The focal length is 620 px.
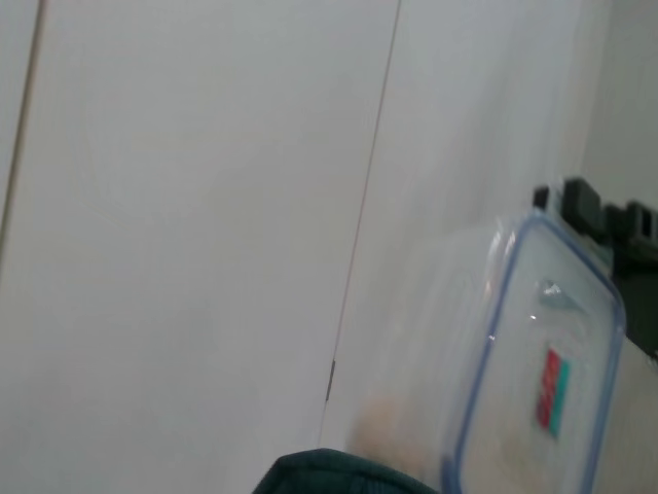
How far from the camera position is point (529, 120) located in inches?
42.39

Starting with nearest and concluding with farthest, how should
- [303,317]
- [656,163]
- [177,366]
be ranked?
[177,366] → [303,317] → [656,163]

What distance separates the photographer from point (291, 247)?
532mm

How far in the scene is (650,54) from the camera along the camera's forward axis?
4.971 ft

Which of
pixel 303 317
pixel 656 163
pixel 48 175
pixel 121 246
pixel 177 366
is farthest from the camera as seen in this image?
pixel 656 163

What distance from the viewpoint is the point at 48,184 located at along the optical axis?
1.092 ft

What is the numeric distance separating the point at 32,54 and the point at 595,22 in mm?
1382

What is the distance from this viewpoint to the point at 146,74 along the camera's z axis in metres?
0.374

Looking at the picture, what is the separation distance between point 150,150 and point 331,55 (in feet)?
0.704

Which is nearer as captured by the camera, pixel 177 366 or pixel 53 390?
pixel 53 390

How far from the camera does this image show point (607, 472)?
1.458m

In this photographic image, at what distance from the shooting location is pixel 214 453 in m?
0.495

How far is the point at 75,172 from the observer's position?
0.345 m

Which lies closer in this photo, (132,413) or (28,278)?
(28,278)

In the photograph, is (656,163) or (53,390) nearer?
(53,390)

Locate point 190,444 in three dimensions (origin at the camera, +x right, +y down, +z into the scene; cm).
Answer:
(-9.8, 14.4, 46.8)

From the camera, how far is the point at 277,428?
566 millimetres

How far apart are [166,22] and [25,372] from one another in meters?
0.217

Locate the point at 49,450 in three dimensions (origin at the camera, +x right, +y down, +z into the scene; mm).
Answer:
(-157, 115, 364)

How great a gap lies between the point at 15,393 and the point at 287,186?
0.256 m

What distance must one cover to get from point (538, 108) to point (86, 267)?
94.4 centimetres

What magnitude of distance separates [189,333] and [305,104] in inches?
8.24

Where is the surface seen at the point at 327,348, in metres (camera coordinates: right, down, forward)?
(0.005, 0.097, 0.618)
